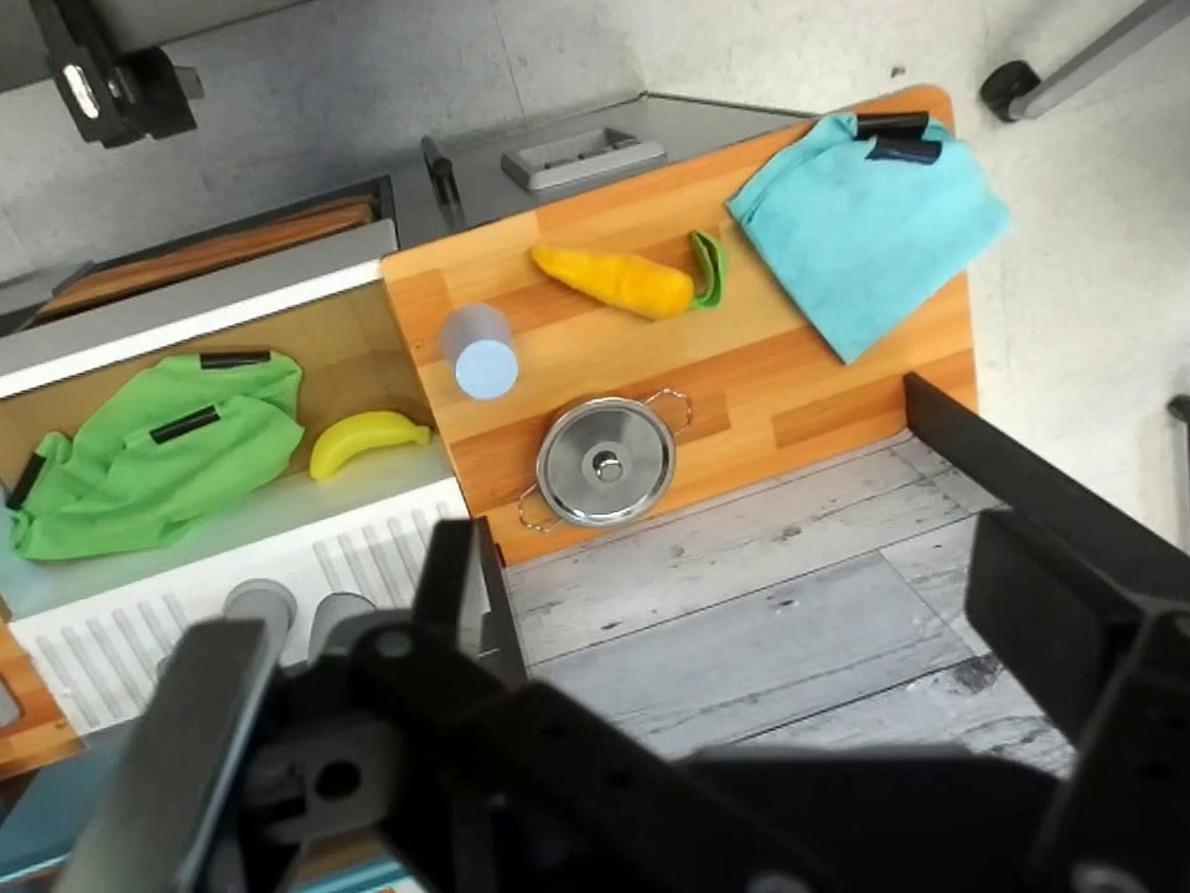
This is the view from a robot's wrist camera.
How far away from the viewer does the blue cloth at (864, 227) sit, in millimetres? Leave out the unit. 615
the blue cloth at (864, 227) broader than 70 mm
Return a boolean. true
check: width of the lid at (605, 460) < 200 mm? Return a boolean. true
